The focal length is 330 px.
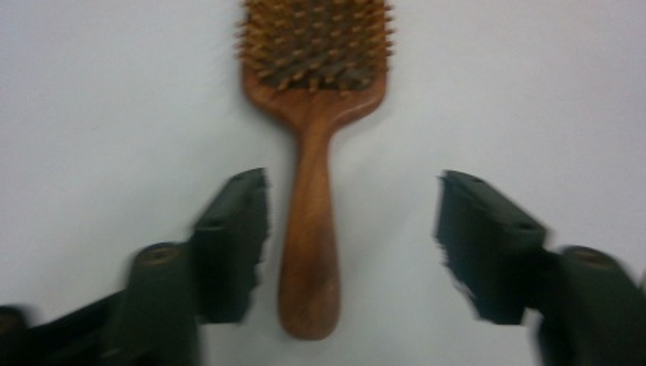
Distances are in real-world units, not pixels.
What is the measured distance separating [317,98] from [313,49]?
2.8 centimetres

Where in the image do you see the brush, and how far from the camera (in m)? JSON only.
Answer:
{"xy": [314, 144], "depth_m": 0.173}

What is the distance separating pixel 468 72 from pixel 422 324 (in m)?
0.153

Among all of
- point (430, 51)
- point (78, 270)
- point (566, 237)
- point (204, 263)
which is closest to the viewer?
point (204, 263)

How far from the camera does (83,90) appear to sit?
0.624ft

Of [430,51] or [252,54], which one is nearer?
[252,54]

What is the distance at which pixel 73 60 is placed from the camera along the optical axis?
0.638ft

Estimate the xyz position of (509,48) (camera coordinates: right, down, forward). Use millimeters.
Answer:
(122, -88, 215)

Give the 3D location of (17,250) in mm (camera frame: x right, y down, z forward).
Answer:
(-156, 34, 167)

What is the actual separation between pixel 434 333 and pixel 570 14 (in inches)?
9.00

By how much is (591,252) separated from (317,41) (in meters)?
0.156

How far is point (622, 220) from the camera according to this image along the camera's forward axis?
19.1 cm

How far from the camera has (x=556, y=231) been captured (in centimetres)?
18.7

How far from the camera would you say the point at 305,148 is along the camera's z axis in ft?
0.565

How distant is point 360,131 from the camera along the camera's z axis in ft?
0.638

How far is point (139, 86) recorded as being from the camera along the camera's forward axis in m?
0.193

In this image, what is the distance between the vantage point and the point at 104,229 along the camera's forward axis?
0.565 ft

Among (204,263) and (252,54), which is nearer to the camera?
(204,263)
